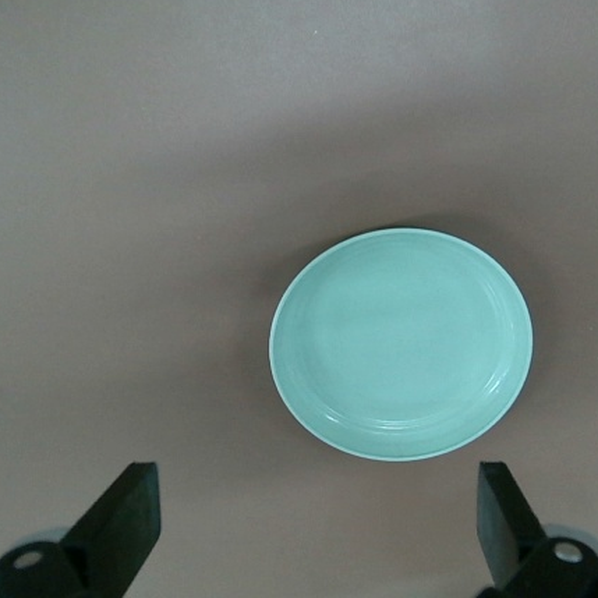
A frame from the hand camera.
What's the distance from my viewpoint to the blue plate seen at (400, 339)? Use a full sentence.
Relative to the camera, the blue plate seen at (400, 339) sits at a depth of 42.5 centimeters.

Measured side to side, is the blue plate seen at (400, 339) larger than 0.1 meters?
Yes

